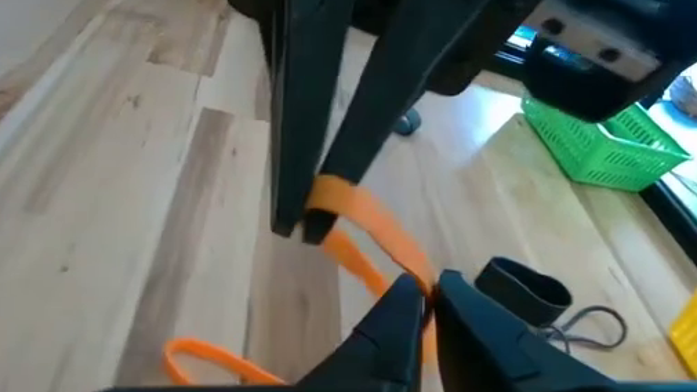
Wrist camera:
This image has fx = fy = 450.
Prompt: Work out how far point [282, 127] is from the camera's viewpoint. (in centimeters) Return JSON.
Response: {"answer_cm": 8.1}

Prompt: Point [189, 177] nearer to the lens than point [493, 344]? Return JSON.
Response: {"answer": false}

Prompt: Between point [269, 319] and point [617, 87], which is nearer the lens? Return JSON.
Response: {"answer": "point [617, 87]"}

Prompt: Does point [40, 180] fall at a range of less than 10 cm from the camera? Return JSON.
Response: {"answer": false}

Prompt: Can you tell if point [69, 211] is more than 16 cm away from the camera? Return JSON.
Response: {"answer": true}

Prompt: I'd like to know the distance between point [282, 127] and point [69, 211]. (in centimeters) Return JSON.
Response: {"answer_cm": 17.9}

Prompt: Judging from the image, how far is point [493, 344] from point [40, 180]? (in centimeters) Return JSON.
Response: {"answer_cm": 23.2}

